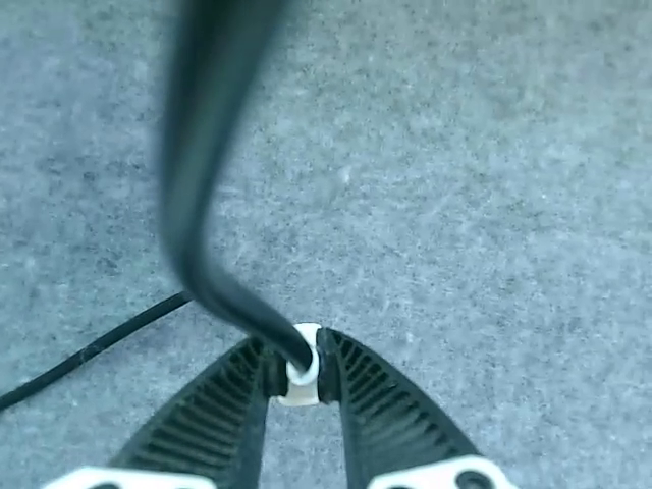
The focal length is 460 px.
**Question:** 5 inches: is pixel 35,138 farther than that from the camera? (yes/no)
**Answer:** yes

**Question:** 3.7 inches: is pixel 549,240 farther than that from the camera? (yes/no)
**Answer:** yes

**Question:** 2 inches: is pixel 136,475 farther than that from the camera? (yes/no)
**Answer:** yes

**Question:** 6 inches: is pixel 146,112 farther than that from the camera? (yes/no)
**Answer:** yes

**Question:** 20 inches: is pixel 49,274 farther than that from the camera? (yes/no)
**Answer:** no

